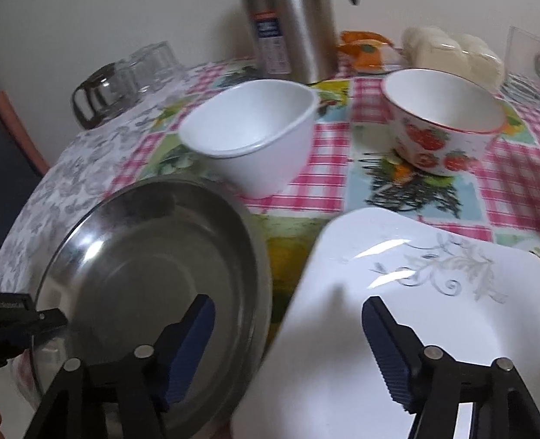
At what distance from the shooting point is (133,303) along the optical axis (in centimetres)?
19.1

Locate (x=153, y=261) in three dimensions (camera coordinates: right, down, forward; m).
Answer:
(-0.100, 0.036, 0.212)

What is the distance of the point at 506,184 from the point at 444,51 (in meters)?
0.200

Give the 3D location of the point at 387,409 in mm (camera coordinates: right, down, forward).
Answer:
(62, 102, 105)

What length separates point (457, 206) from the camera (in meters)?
0.175

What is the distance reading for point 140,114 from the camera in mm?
444

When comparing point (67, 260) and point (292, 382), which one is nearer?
point (292, 382)

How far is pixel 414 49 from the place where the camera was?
0.885 ft

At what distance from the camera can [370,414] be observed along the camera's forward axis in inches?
4.19

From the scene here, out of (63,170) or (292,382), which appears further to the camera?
(63,170)

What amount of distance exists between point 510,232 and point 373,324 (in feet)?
0.529

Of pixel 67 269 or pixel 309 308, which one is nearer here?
pixel 309 308

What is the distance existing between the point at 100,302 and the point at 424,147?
0.992ft

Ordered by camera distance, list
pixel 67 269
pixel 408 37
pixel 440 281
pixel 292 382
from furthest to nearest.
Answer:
pixel 408 37 → pixel 67 269 → pixel 440 281 → pixel 292 382

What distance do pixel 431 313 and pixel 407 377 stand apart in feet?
0.296

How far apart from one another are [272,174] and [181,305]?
0.120 metres

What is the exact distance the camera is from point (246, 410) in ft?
0.334

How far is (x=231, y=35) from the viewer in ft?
1.593

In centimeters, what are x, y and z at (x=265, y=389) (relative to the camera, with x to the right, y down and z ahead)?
(-0.3, 8.1, 10.8)

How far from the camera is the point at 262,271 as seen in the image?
0.149 m

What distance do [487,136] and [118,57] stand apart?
2.707ft

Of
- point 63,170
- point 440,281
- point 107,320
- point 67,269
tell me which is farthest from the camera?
point 63,170

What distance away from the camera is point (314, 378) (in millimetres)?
122
